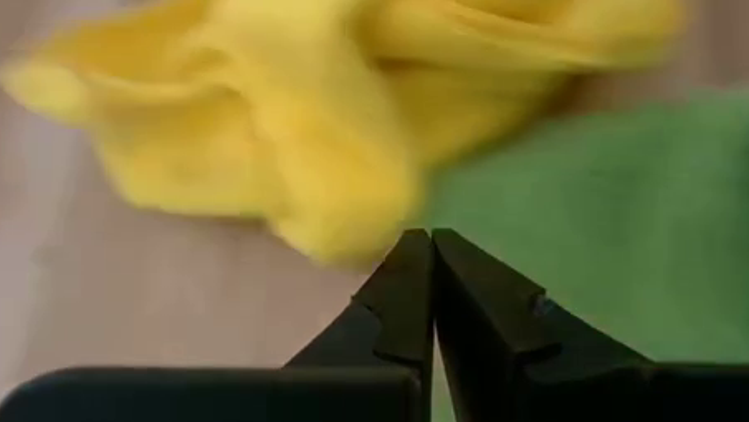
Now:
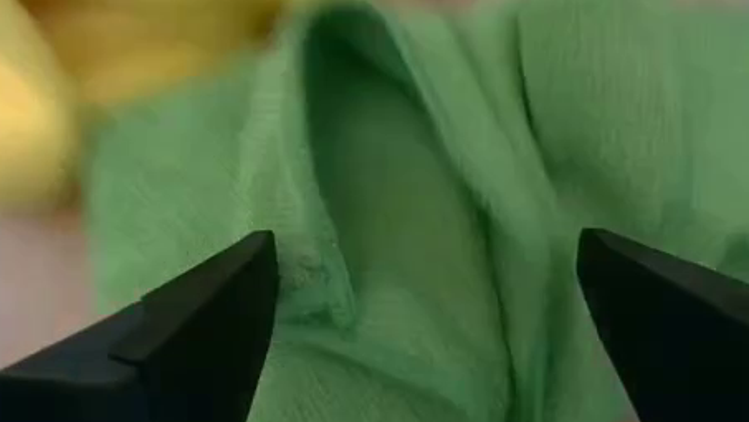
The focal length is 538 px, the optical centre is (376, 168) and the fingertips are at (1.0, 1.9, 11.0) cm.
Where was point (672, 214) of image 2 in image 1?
out of view
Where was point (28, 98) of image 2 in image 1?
[381, 161]
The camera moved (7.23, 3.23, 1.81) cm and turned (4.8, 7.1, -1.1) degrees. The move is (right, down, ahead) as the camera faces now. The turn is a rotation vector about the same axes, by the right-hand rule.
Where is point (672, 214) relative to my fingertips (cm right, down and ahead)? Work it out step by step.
Same point in image 1: out of view, so can't triangulate
Depth by eye ≈ 13.1 cm
Right of the camera = (x - centre x) × depth / focal length = (672 - 376) × 13.1 / 538 = 7.2 cm
Down from the camera = (y - centre y) × depth / focal length = (214 - 168) × 13.1 / 538 = 1.1 cm
Offset = (right, down, depth) - fingertips = (7.2, 1.1, 13.1) - (1.0, 1.9, 11.0) = (6.2, -0.8, 2.1) cm
Between the fingers? no
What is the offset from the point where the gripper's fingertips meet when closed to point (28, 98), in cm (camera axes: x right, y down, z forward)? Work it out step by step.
Same point in image 1: (381, 161)
Lens distortion: small
Without the rotation = (381, 161) rotated by (-4.8, -7.1, 1.1) degrees = (314, 206)
Shift in x = 314 - 28 = 286 px
Pixels from centre = 314 - 376 = -62 px
Depth = (focal length × move right - pixels from centre × move ahead) / shift = (538 × 7.23 - (-62) × 1.81) / 286 = (3889.74 - (-112.22)) / 286 = 4001.96 / 286 = 14.0 cm
Right of the camera = (x - centre x) × depth / focal length = (28 - 376) × 14.0 / 538 = -9.1 cm
Down from the camera = (y - centre y) × depth / focal length = (98 - 168) × 14.0 / 538 = -1.8 cm
Offset = (right, down, depth) - fingertips = (-9.1, -1.8, 14.0) - (1.0, 1.9, 11.0) = (-10.1, -3.7, 3.0) cm
Between the fingers? no
